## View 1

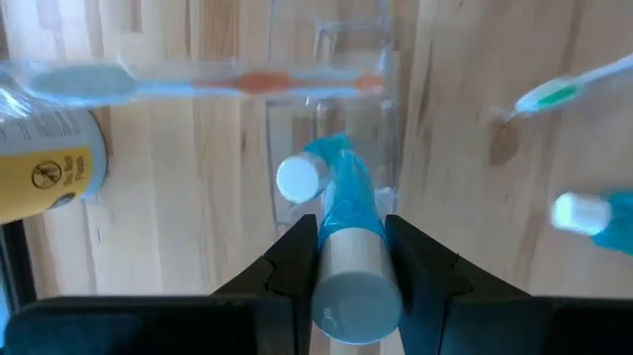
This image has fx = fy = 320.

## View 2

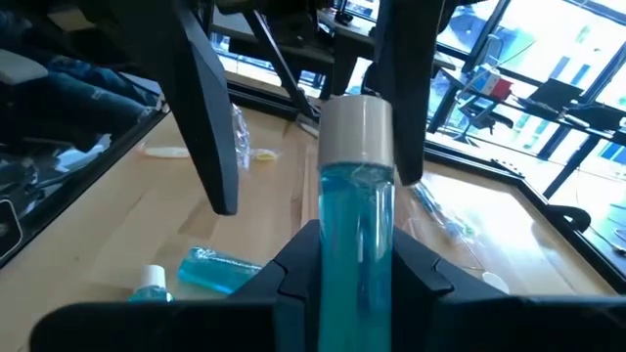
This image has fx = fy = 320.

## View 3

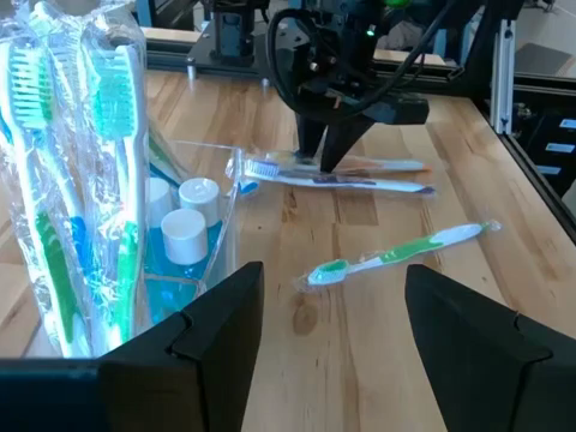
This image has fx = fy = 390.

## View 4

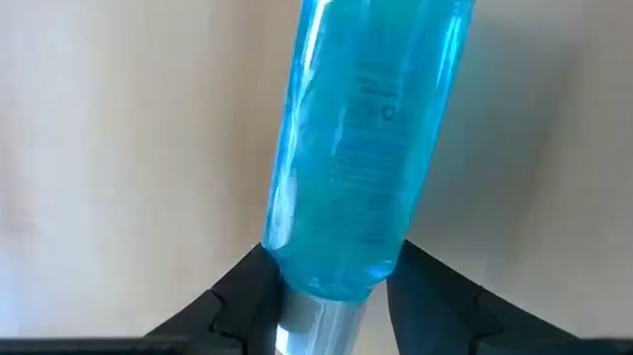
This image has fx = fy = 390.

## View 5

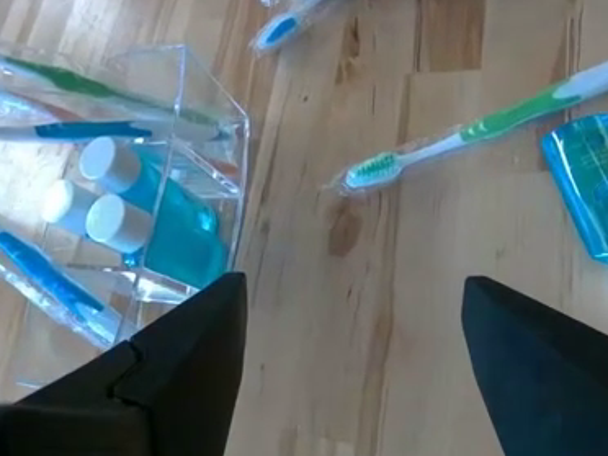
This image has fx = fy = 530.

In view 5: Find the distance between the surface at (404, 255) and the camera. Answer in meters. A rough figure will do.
0.28 meters
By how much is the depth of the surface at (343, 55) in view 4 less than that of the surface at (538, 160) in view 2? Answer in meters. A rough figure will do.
3.24 meters
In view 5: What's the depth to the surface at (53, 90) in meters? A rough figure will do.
0.27 meters
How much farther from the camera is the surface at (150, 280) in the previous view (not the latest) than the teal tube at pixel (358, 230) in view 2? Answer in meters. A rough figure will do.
0.05 meters
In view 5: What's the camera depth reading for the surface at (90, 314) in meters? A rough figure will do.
0.26 meters
